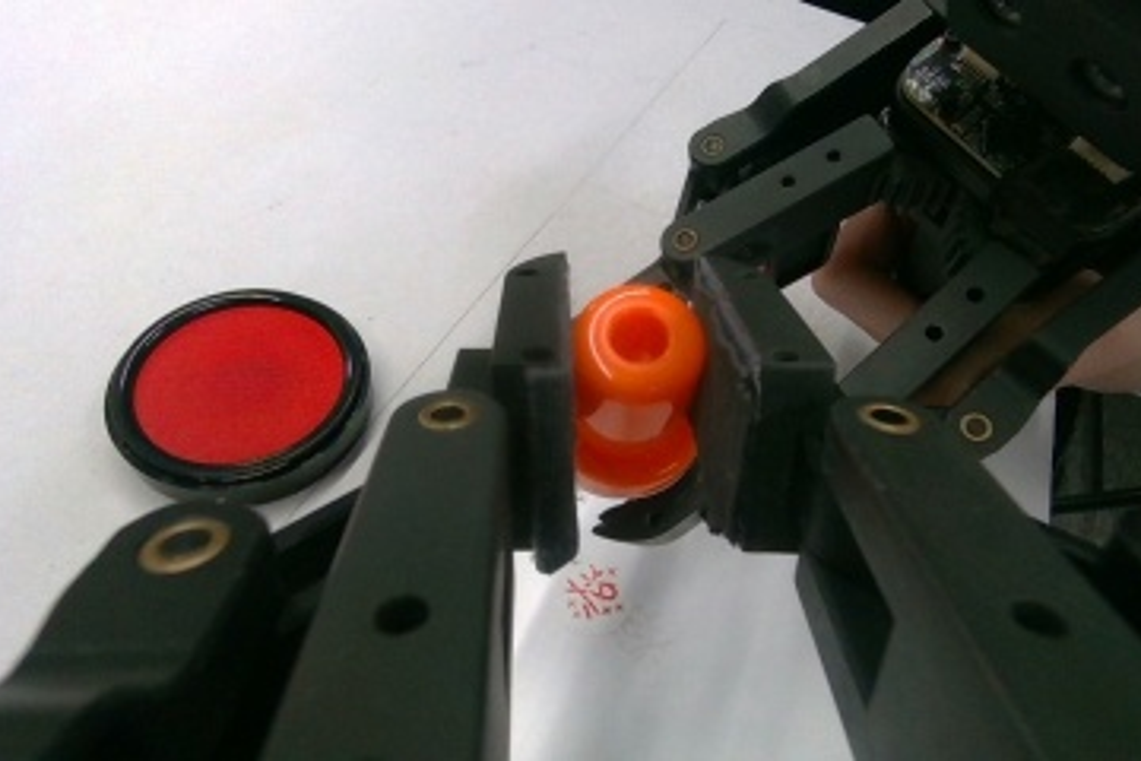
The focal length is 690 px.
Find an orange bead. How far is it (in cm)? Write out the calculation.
Position in the image: (635, 328)
Endpoints: (640, 286), (640, 496)
Size in the image = 496 - 286 = 210 px
Physical size ≈ 3.4 cm
Distance from the camera = focal length × physical size / size in the image = 690 × 3.4 / 210 = 11.2 cm
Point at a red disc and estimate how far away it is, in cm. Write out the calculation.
Position in the image: (239, 382)
Endpoints: (134, 385), (340, 385)
Size in the image = 340 - 134 = 206 px
Physical size ≈ 5.4 cm
Distance from the camera = focal length × physical size / size in the image = 690 × 5.4 / 206 = 18.1 cm
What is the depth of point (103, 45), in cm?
29.3
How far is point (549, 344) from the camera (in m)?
0.09
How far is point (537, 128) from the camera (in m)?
0.30
